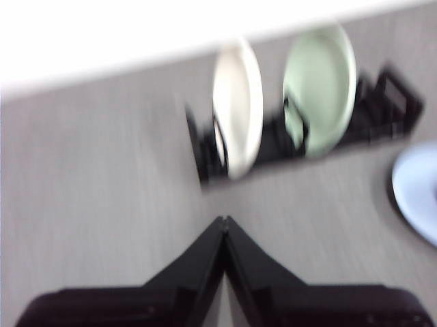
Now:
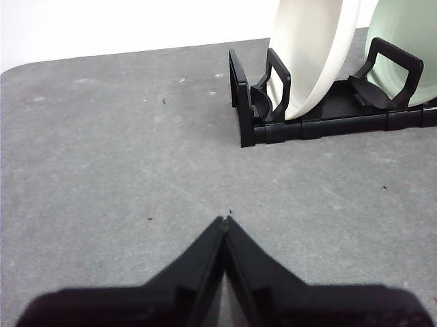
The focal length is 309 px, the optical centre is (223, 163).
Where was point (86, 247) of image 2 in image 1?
[120, 276]
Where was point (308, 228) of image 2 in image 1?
hidden
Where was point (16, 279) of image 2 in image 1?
hidden
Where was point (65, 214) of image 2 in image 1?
[100, 255]
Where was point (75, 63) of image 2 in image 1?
[52, 96]
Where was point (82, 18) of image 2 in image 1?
[50, 55]
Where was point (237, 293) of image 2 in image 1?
on the gripper
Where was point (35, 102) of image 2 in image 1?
[37, 150]
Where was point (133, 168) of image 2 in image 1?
[133, 213]
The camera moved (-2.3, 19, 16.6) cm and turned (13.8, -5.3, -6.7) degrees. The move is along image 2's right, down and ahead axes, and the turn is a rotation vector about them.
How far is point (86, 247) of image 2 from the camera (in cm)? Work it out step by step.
In image 1: (120, 276)
Lens distortion: small
With the camera's turn undone = (120, 276) rotated by (-13.8, 5.3, 6.7) degrees = (122, 352)
Disparity in y = 352 - 247 = 105 px
Pixels from centre = 352 - 163 = 189 px
Depth = (focal length * move down - pixels from centre * move ahead) / disparity = (309 * 19 - 189 * 16.6) / 105 = (5871 - 3137.4) / 105 = 2733.6 / 105 = 26.0 cm
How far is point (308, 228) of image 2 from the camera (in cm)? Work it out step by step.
In image 1: hidden, so can't triangulate
Depth: about 25.9 cm
